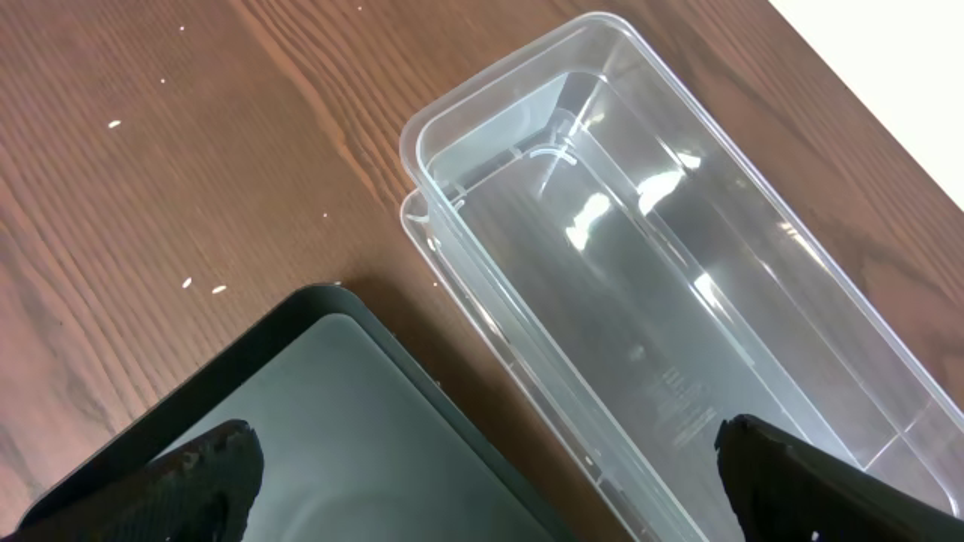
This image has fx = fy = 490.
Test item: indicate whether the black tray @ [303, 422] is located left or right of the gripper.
left
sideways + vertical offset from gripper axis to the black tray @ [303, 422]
4.0 in left, 4.8 in down
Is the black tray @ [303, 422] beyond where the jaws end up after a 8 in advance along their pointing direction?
nope
